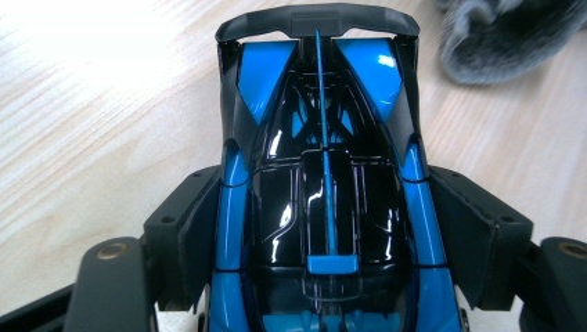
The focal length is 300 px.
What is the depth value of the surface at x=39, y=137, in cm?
Roughly 12.5 cm from the viewpoint.
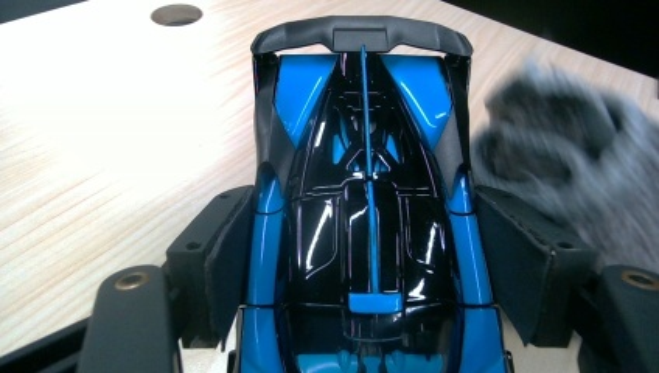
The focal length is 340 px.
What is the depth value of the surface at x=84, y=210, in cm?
Roughly 19.1 cm from the viewpoint.
